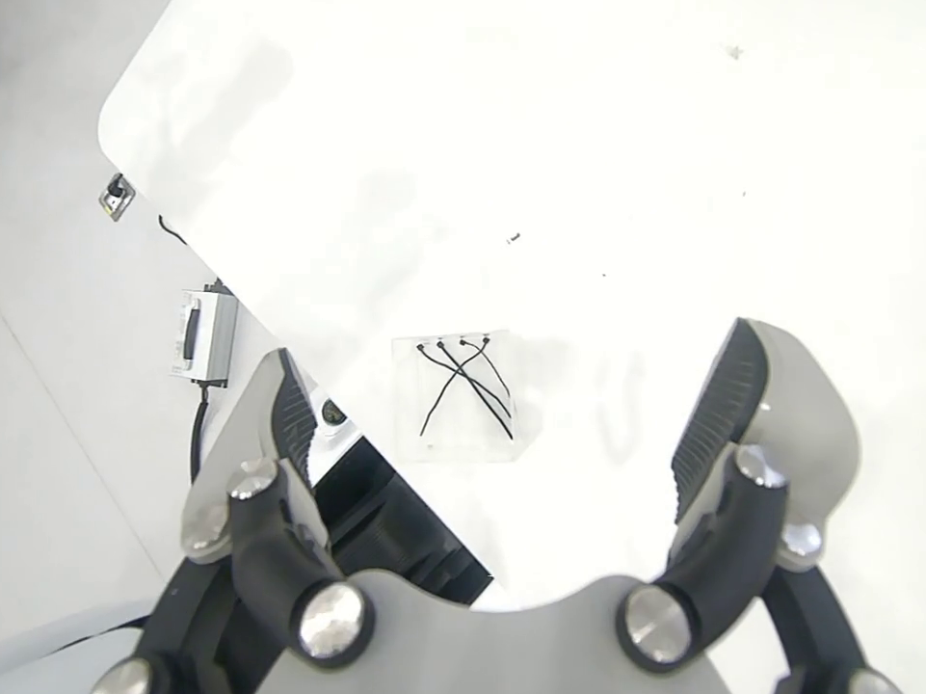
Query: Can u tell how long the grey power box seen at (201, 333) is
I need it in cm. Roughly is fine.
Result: About 28 centimeters.
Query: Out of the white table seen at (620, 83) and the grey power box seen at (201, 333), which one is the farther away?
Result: The grey power box.
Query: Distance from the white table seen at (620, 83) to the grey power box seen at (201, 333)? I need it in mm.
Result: About 1277 millimeters.
